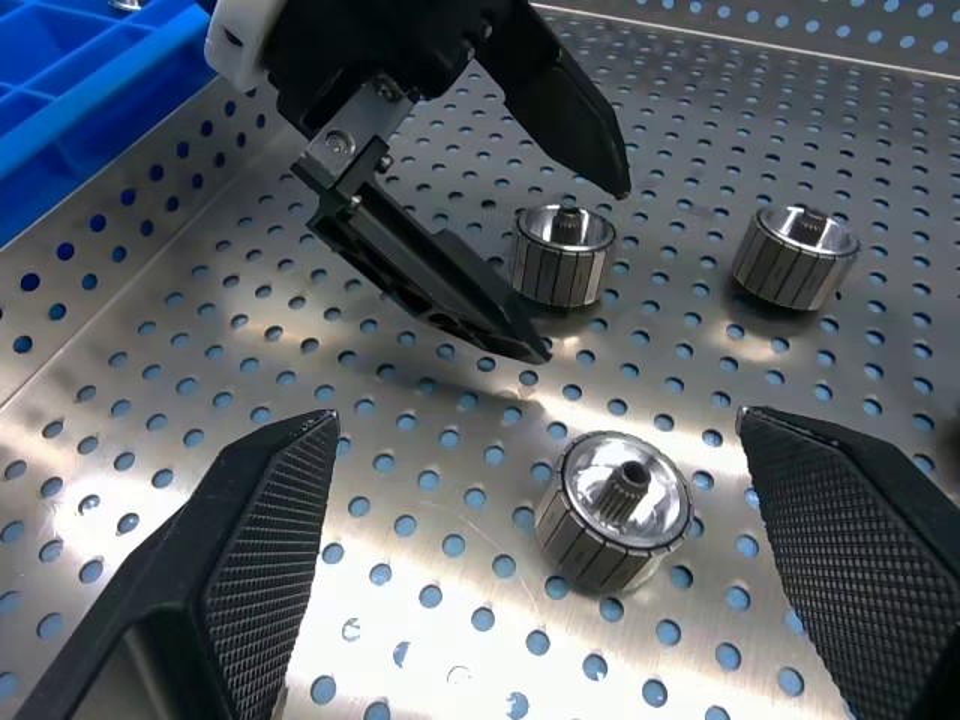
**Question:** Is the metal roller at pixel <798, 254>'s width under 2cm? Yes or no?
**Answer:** No.

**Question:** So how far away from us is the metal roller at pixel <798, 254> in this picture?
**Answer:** 21.9cm.

